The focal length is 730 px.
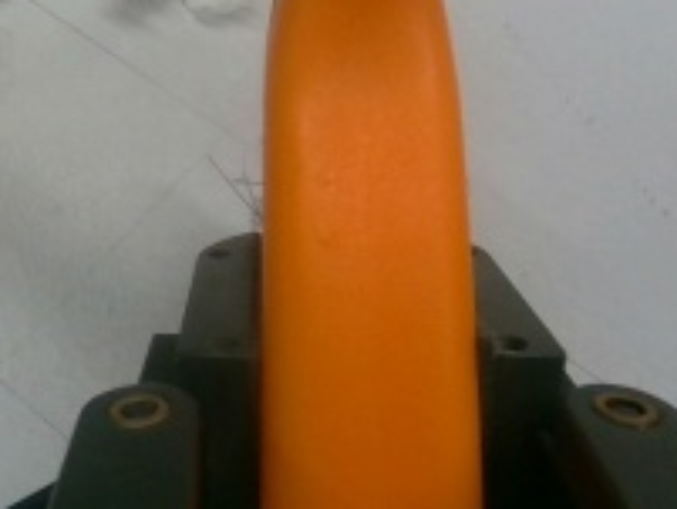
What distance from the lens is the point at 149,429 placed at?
2.66 inches

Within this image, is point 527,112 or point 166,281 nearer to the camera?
point 166,281

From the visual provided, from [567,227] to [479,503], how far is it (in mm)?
147

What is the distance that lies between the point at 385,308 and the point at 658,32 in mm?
209

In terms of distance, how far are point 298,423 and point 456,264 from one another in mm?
24

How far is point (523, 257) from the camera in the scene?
20.4cm

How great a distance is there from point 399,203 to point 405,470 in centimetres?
2.7

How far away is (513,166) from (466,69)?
37 millimetres

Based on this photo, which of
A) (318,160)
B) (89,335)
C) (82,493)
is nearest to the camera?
(82,493)

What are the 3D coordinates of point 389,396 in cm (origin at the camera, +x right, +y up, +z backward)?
(0.5, -1.4, -7.4)

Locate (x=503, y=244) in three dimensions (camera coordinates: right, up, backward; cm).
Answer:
(4.5, 0.3, -20.5)

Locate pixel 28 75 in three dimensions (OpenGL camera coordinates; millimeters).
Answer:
(-93, 54, -212)

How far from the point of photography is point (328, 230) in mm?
78

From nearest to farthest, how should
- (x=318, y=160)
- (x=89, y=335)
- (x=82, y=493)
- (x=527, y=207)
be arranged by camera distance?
(x=82, y=493) < (x=318, y=160) < (x=89, y=335) < (x=527, y=207)

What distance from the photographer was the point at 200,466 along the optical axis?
0.07 metres

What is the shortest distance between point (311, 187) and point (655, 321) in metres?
0.15

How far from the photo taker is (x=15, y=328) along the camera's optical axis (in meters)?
0.18

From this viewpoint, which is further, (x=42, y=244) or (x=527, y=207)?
(x=527, y=207)

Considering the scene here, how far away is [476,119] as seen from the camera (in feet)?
0.73

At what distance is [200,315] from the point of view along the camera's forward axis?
8.5cm

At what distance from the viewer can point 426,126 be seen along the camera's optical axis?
82mm

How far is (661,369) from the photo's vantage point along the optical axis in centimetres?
19.4

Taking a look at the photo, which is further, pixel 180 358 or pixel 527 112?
pixel 527 112
